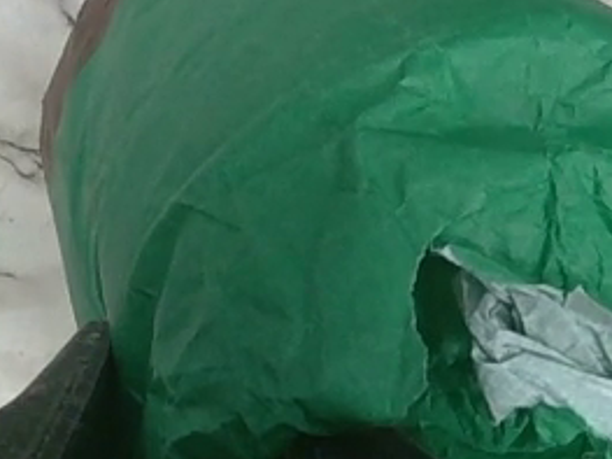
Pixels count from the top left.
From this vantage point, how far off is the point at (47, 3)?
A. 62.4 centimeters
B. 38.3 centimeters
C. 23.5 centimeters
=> C.
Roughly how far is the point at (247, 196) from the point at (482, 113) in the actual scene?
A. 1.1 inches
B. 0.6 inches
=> A.
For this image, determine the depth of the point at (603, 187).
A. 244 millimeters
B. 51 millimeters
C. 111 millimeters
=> C.
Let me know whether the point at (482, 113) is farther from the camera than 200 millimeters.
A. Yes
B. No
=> B.
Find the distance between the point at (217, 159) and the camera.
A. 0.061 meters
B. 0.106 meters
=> B.
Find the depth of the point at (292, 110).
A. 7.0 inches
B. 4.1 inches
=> B.
